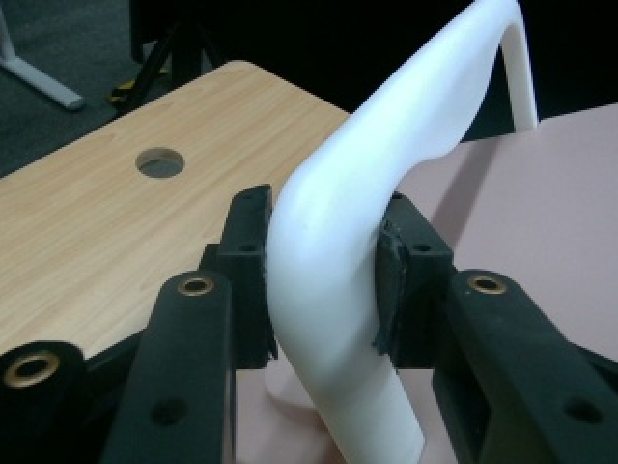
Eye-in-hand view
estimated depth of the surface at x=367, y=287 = 9.7 centimetres
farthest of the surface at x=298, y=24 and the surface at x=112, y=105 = The surface at x=112, y=105
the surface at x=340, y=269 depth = 9.0 centimetres
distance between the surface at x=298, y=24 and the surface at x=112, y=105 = 78.9 centimetres
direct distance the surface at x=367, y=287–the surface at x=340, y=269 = 1.0 centimetres
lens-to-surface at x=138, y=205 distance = 39.4 centimetres
